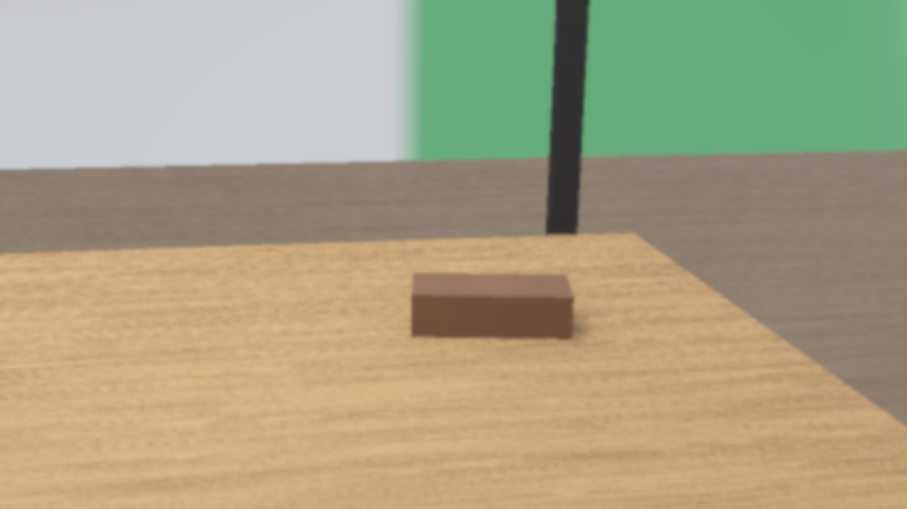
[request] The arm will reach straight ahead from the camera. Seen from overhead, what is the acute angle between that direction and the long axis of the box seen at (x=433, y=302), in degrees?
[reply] 89 degrees
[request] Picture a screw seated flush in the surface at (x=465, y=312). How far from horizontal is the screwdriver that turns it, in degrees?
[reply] 0 degrees
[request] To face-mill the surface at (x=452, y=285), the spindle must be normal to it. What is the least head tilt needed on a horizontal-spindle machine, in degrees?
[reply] 89 degrees
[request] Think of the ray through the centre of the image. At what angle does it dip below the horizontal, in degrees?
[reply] 15 degrees
